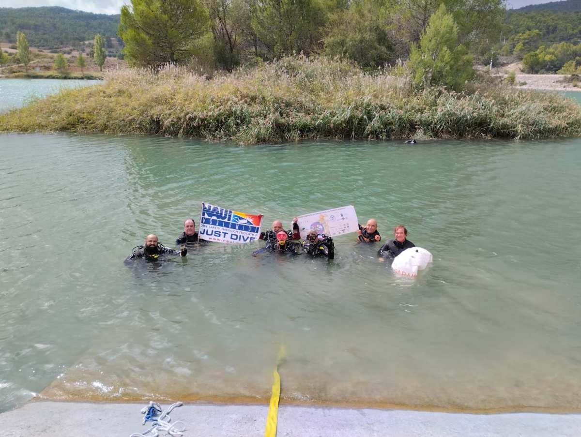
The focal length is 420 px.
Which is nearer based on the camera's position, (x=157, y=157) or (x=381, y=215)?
(x=381, y=215)

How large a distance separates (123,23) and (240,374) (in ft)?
91.7

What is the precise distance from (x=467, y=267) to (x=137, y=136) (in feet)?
55.8

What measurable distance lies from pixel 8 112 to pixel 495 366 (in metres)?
26.9

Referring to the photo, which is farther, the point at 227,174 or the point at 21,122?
the point at 21,122

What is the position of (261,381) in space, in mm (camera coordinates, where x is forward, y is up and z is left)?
(4668, -1808, 319)

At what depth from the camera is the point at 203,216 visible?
27.0 feet

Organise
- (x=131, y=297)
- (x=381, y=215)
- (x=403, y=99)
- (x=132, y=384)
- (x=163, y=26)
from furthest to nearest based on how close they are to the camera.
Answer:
(x=163, y=26)
(x=403, y=99)
(x=381, y=215)
(x=131, y=297)
(x=132, y=384)

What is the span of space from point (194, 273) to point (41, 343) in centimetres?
264

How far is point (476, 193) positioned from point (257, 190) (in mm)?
6035

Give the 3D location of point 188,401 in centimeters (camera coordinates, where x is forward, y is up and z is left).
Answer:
(435, -189, 106)

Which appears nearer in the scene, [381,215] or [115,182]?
[381,215]

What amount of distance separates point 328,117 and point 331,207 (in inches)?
376

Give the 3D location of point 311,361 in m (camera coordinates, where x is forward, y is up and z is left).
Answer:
(5.00, -1.70, -0.24)

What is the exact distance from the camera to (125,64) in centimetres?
2820

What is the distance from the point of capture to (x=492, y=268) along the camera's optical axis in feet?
23.9

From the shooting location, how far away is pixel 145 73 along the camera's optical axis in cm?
2364

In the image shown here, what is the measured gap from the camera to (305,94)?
806 inches

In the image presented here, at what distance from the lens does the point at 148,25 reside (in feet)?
85.9

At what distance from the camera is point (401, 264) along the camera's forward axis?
7211 millimetres

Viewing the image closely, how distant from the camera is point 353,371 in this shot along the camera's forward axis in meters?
4.79

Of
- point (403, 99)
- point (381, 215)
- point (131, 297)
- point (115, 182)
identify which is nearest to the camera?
point (131, 297)

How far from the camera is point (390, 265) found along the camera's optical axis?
767 centimetres
